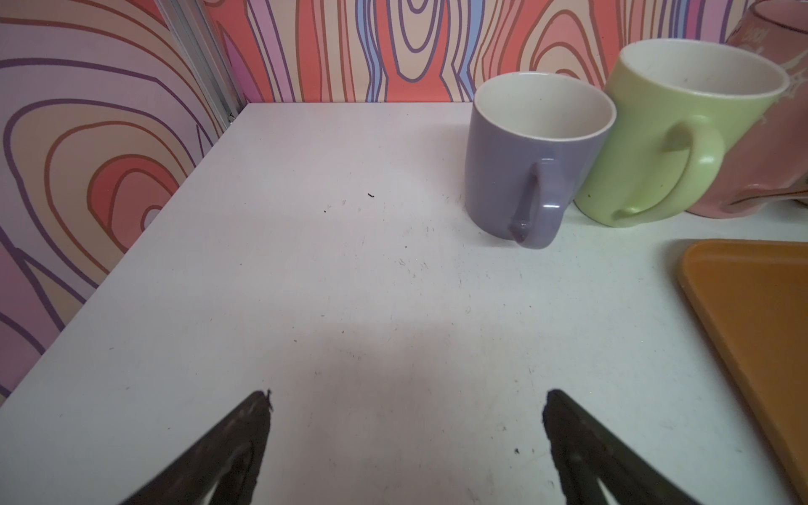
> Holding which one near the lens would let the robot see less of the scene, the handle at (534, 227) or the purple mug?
the purple mug
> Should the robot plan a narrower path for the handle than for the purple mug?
yes
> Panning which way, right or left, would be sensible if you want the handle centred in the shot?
right
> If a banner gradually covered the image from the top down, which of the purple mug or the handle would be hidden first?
the purple mug
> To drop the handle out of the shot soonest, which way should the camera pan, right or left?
left
